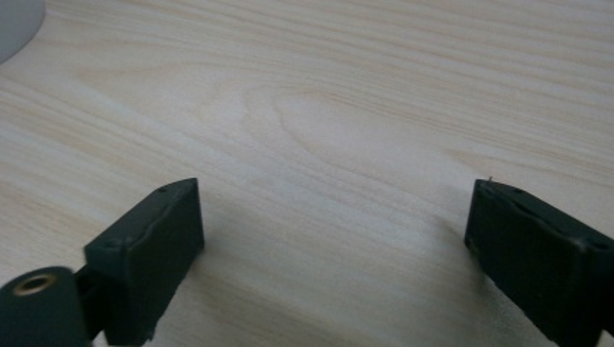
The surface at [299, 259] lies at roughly 99 millimeters from the camera.
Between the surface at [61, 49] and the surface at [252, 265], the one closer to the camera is the surface at [252, 265].
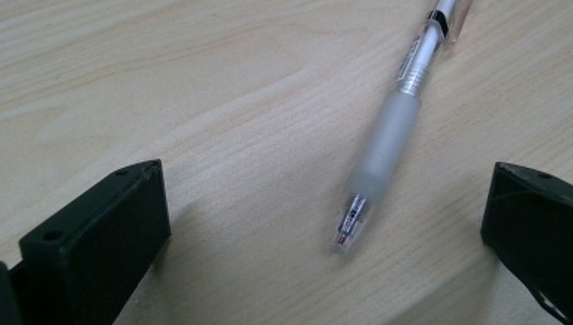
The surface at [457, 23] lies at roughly 130 millimeters from the camera.
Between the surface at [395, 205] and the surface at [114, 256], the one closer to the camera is the surface at [114, 256].
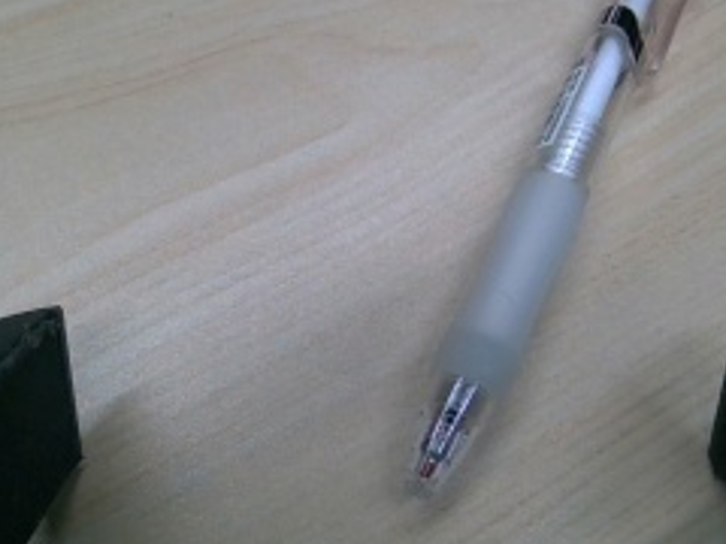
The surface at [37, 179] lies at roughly 118 millimeters from the camera.
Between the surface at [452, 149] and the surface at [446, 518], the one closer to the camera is the surface at [446, 518].
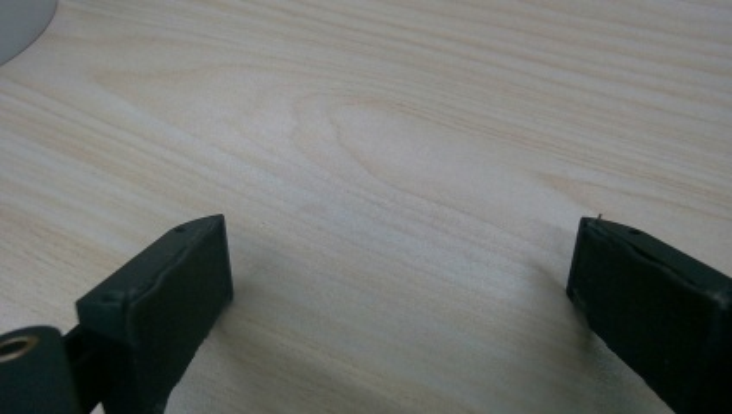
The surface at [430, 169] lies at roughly 118 millimeters from the camera.
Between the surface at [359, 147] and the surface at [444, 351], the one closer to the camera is the surface at [444, 351].
